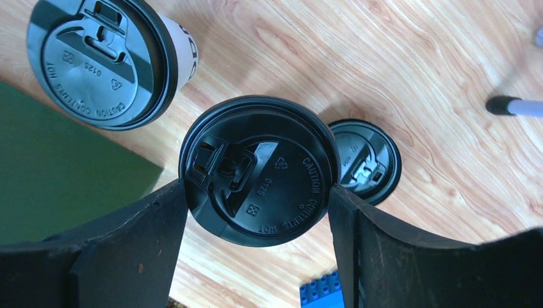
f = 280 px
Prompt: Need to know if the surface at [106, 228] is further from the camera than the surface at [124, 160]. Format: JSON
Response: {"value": false}

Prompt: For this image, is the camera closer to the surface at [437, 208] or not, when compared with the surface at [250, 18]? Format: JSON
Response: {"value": false}

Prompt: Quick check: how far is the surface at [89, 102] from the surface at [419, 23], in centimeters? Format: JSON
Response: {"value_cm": 28.1}

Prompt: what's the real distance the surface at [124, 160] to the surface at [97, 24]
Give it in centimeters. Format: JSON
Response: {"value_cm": 18.9}

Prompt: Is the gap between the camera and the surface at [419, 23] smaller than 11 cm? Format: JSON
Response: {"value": false}

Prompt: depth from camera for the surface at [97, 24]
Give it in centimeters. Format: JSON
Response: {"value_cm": 15.5}

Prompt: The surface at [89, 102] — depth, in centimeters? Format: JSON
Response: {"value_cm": 17.3}

